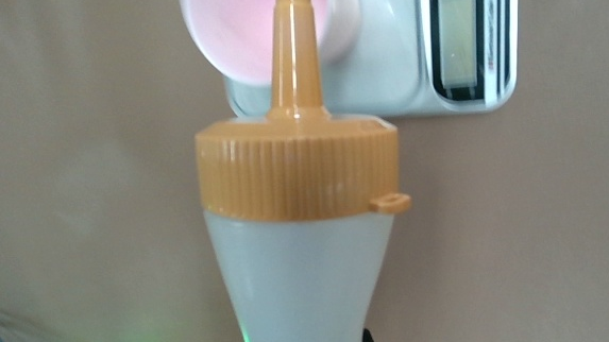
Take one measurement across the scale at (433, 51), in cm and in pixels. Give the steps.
True size ≈ 9.6 cm
Edge pixels: (359, 30), (517, 30)
Size in pixels = 517 − 359 = 158 px
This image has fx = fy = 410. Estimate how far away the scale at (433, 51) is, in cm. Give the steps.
Distance from the camera = focal length × true size ÷ size in pixels = 410 × 9.6 ÷ 158 = 24.9 cm
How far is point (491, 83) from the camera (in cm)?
26.1
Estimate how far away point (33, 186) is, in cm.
46.9
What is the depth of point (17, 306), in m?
0.564
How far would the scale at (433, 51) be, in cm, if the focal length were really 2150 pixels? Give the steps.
Distance from the camera = focal length × true size ÷ size in pixels = 2150 × 9.6 ÷ 158 = 130.6 cm
